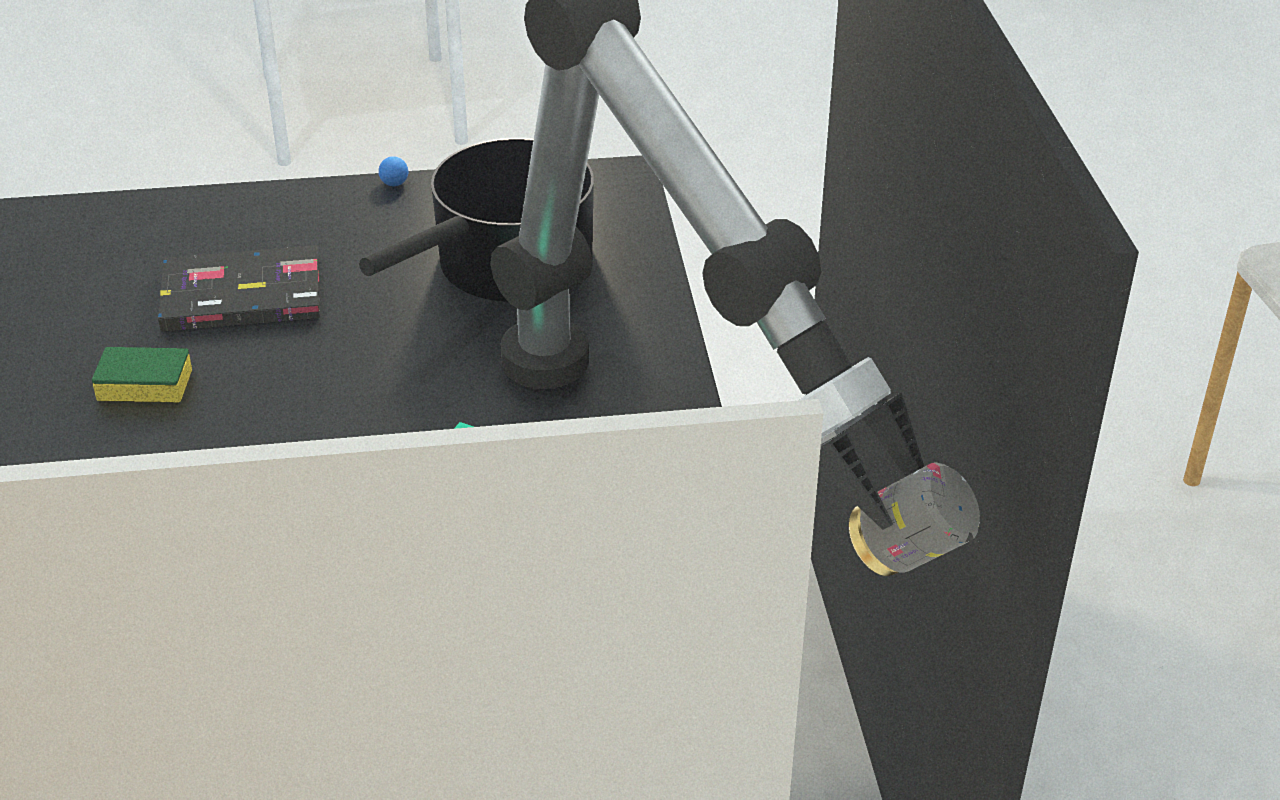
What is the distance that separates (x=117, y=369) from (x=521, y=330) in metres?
0.462

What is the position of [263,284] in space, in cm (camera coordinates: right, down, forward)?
(-46.2, -14.2, 218.9)

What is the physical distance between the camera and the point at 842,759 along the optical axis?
254.9cm

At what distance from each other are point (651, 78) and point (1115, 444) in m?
1.634

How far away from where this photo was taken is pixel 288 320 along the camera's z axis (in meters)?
2.163

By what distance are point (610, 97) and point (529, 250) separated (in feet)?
0.918

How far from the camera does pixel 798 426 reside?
5.054 ft

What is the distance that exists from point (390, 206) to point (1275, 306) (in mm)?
1306

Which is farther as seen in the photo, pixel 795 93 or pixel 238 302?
pixel 795 93

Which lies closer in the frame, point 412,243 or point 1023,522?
point 1023,522

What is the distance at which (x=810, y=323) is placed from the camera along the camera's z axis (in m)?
1.697

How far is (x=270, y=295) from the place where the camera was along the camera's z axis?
217.1cm

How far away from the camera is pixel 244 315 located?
2.149 meters

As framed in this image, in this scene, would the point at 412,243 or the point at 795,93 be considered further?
the point at 795,93

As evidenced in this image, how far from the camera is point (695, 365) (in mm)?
2097

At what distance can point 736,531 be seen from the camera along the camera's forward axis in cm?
161.0

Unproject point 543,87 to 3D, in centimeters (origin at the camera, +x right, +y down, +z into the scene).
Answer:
(-9.8, -31.7, 180.8)
